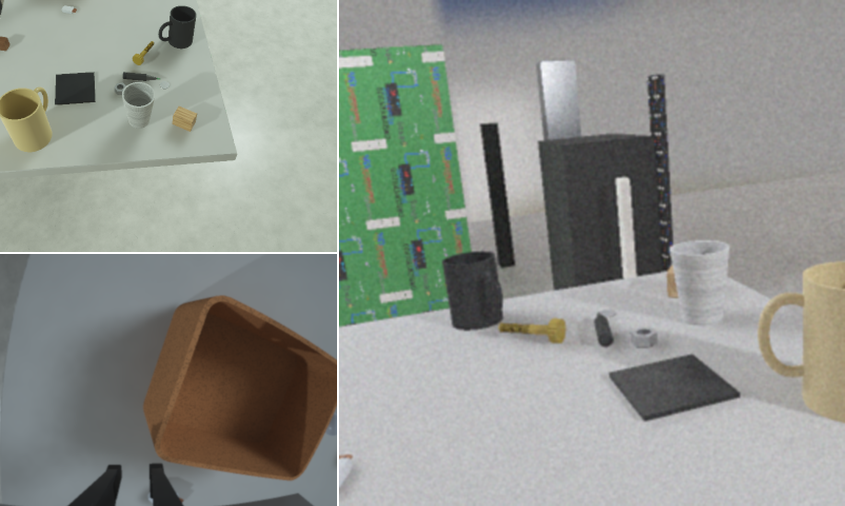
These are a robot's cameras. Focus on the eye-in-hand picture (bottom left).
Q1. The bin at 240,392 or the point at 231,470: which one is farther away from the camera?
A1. The bin at 240,392

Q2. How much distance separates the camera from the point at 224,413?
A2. 23.4 centimeters

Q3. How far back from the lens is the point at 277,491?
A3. 28.7 centimeters

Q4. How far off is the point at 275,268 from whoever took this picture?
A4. 21.1 centimeters

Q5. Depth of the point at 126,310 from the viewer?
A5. 19.5 centimeters

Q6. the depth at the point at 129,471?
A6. 23.2 centimeters

